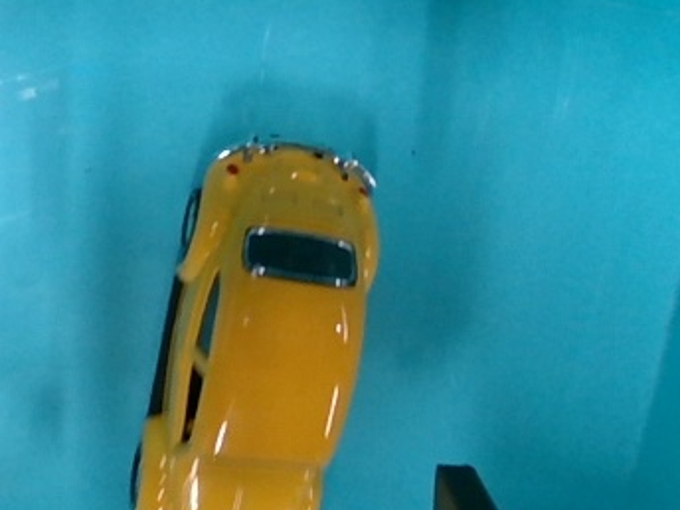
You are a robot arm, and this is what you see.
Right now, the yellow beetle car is 3.0 cm from the gripper tips.
